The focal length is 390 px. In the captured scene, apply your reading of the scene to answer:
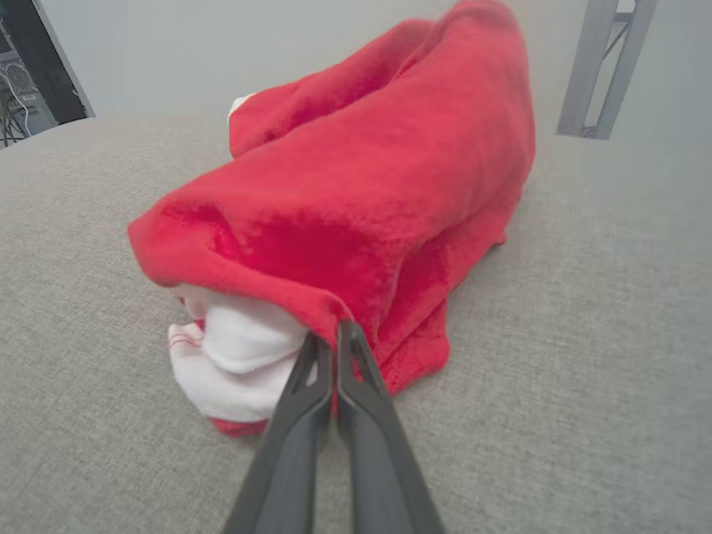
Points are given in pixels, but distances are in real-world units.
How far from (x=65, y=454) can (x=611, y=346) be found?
20.2 cm

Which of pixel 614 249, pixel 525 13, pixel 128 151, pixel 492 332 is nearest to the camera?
pixel 492 332

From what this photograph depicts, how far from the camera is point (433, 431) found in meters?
0.126

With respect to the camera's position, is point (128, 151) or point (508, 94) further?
point (128, 151)

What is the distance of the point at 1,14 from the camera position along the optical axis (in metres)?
0.977

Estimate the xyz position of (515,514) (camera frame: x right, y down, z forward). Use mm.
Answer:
(44, 68, 108)

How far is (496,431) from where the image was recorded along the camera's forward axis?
4.90 inches

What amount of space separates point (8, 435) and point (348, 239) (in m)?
0.156

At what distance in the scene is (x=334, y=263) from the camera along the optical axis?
0.101 meters

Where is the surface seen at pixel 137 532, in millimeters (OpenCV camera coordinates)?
(-67, 82, 113)

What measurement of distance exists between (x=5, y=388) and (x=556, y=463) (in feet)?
0.694

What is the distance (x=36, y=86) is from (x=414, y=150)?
151.6cm

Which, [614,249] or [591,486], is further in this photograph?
[614,249]

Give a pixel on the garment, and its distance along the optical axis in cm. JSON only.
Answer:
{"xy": [367, 192], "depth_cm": 10.1}

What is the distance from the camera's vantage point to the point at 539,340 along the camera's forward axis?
0.149 m

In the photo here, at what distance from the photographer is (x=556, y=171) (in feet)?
0.831

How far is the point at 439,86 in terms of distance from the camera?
11.8cm

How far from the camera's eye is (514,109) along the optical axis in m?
0.132
